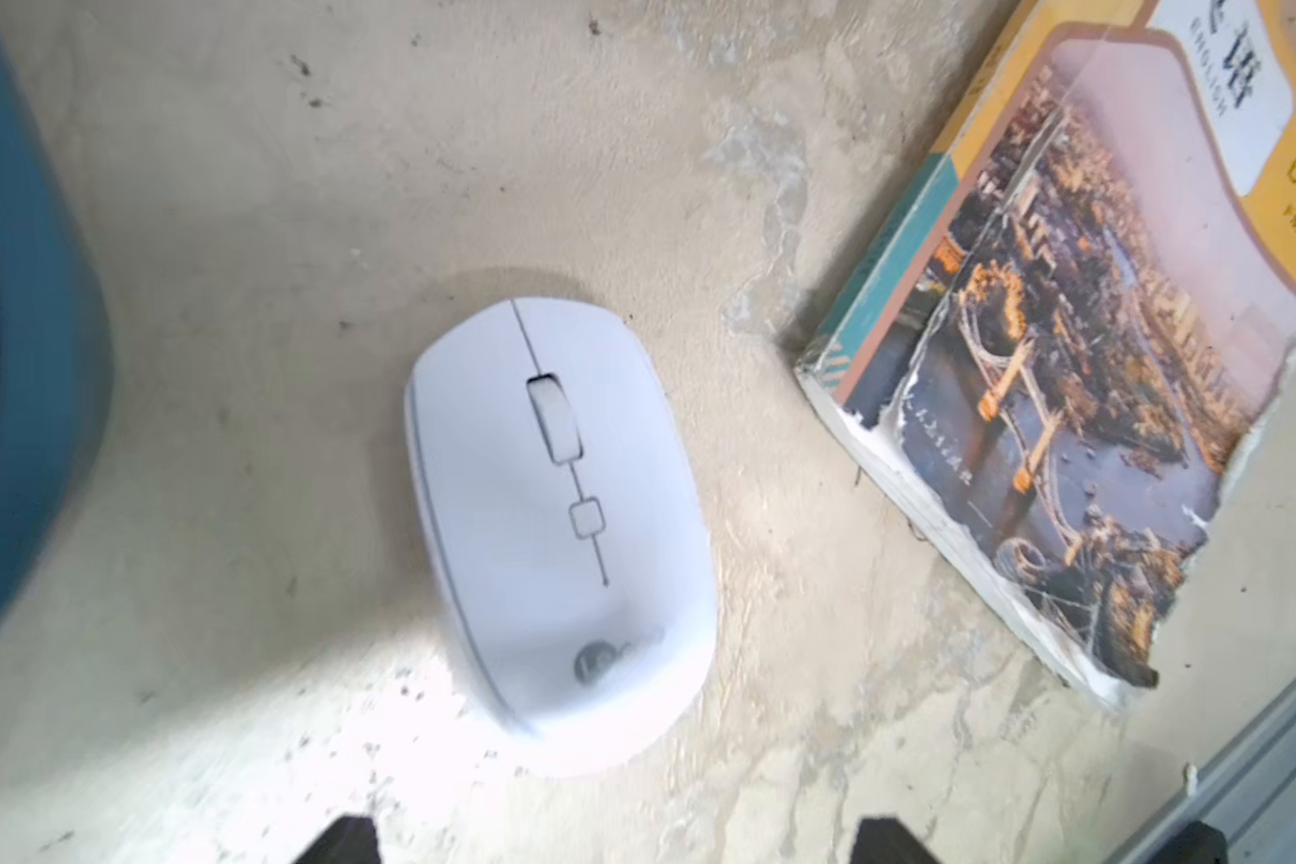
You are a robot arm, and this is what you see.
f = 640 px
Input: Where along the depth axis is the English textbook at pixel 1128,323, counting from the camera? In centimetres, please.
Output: 21.3 cm.
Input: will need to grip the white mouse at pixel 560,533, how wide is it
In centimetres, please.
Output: 5.6 cm.
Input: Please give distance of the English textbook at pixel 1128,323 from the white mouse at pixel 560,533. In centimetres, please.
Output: 20.9 cm.
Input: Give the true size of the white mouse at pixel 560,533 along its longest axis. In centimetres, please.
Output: 9.1 cm.
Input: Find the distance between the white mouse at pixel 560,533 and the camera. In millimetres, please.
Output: 125 mm.
